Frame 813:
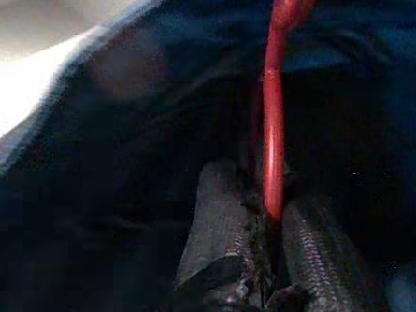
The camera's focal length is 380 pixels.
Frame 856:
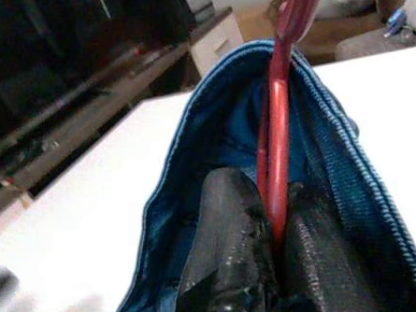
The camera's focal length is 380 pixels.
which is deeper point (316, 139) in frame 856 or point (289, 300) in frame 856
I'd go with point (316, 139) in frame 856.
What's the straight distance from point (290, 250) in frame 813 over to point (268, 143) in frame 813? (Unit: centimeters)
About 2.1 centimetres apart.
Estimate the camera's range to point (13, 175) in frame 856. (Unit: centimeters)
It's roughly 114.1 centimetres from the lens.
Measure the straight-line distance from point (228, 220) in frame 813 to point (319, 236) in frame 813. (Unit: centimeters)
About 1.6 centimetres.
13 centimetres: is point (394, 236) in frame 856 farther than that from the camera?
No.
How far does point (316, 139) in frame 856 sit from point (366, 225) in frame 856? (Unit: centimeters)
Approximately 2.4 centimetres.
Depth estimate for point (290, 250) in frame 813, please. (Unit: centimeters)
About 6.4 centimetres.
